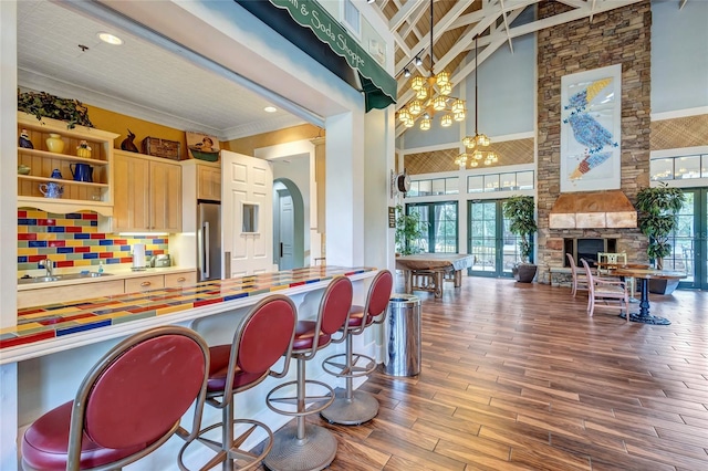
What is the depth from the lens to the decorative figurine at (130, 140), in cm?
387.6
